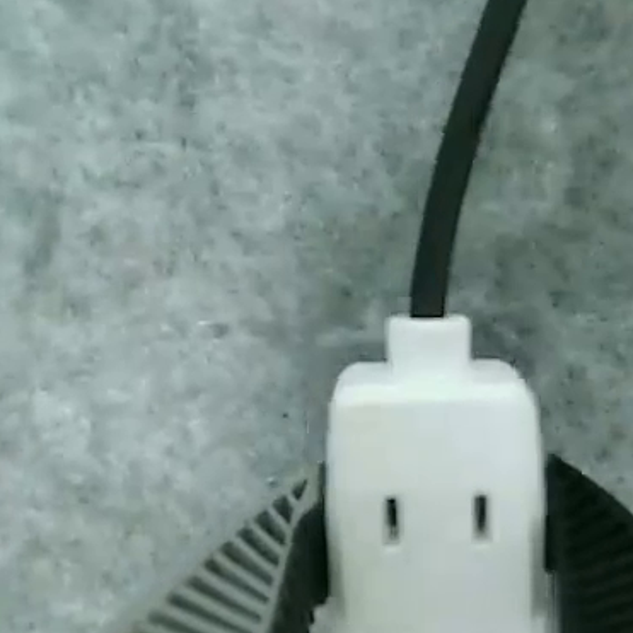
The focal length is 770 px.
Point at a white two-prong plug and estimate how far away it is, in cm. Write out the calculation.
Position in the image: (435, 446)
Edges: (326, 521), (543, 514)
Apparent size = √((543 - 326)² + (521 - 514)²) = 217 px
Real size ≈ 3.1 cm
Distance from the camera = focal length × real size / apparent size = 770 × 3.1 / 217 = 11.0 cm
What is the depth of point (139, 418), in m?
0.134
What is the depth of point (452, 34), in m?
0.130
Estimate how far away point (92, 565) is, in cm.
13.8
